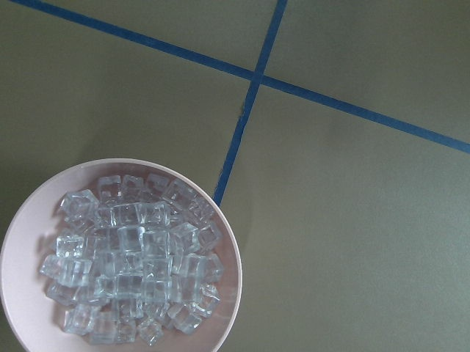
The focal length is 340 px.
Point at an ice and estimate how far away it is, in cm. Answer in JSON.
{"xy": [149, 329], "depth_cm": 33.9}
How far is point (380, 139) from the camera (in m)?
0.377
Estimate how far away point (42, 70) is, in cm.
36.8
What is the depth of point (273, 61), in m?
0.371
